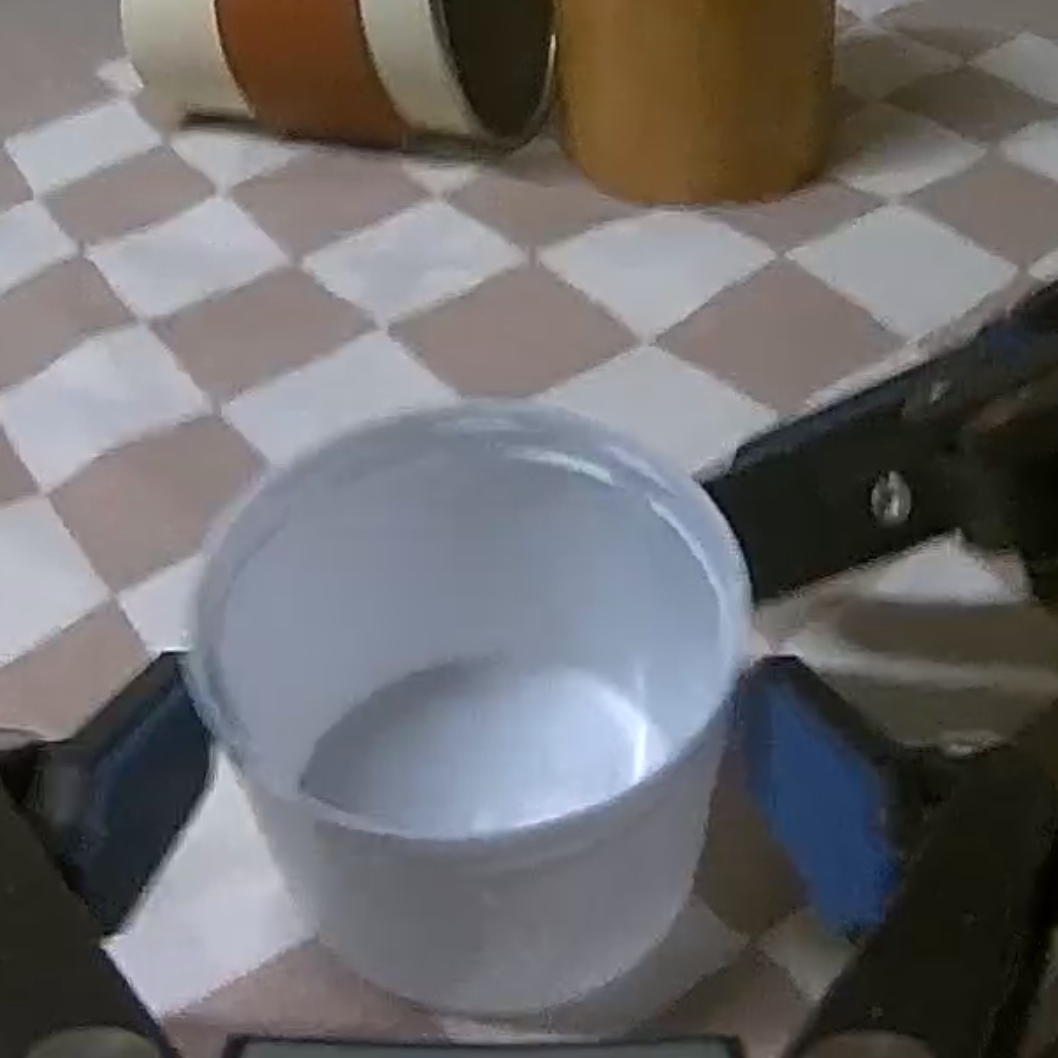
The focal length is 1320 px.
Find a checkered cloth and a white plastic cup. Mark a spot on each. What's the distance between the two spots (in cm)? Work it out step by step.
Checkered cloth: at (0, 366), depth ≈ 28.2 cm
White plastic cup: at (468, 644), depth ≈ 17.7 cm
Gap across the image ≈ 11.3 cm
Depth gap = 28.2 − 17.7 = 10.5 cm
Distance = √(gap across the image² + depth gap²) = √(11.3² + 10.5²) = 15.4 cm
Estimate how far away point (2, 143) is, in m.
0.369
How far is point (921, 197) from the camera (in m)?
0.304
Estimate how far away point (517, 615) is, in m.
0.176
